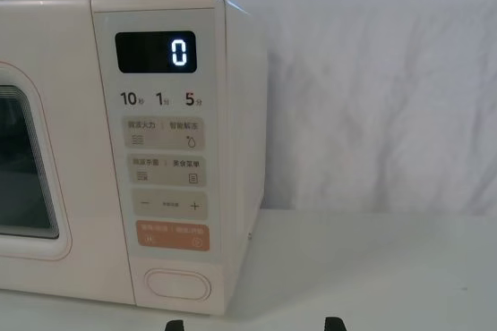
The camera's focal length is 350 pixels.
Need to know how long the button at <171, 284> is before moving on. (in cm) 5.6 cm
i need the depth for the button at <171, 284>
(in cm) 29.6 cm
